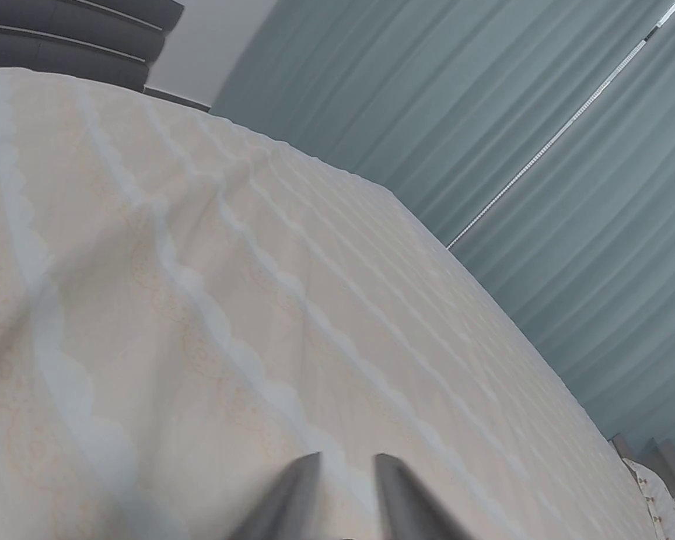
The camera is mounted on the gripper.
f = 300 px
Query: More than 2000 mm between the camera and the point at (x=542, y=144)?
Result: No.
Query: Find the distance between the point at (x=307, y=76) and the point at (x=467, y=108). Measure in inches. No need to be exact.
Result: 34 in.
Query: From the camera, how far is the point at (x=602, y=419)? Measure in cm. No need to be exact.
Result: 106 cm.
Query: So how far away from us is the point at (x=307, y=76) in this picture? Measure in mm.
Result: 1525 mm.
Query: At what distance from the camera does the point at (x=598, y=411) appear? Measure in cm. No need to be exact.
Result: 107 cm.
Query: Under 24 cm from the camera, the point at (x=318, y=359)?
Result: Yes.
